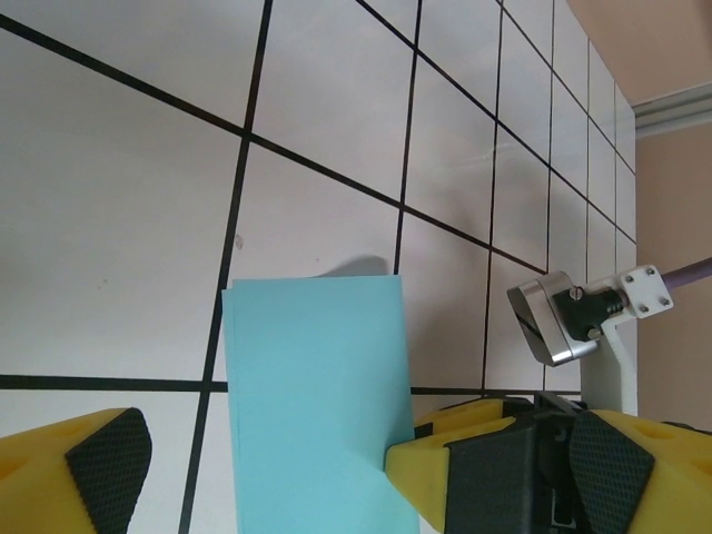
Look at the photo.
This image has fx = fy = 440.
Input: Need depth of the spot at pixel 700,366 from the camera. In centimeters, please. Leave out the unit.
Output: 57.8
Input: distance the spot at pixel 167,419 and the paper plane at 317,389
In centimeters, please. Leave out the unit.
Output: 6.6
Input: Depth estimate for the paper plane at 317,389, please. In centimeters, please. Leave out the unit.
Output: 19.6
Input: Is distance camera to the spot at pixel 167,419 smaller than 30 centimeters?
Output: yes
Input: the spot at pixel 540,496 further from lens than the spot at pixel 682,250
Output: no
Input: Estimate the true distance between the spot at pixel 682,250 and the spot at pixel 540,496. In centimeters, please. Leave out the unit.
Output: 60.3
